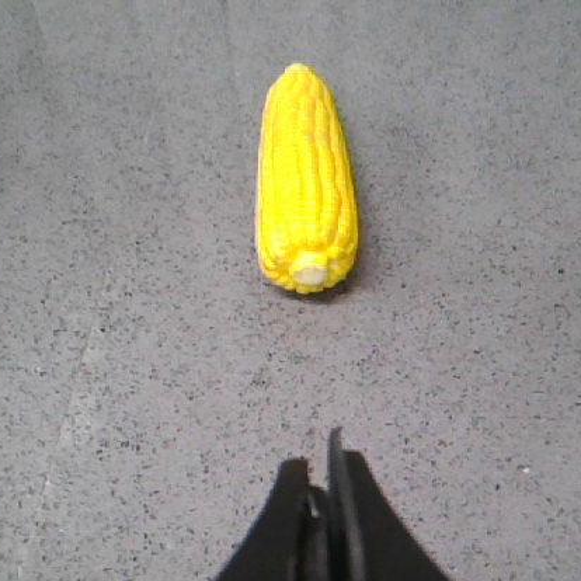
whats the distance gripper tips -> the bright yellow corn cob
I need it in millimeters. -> 221 millimeters.
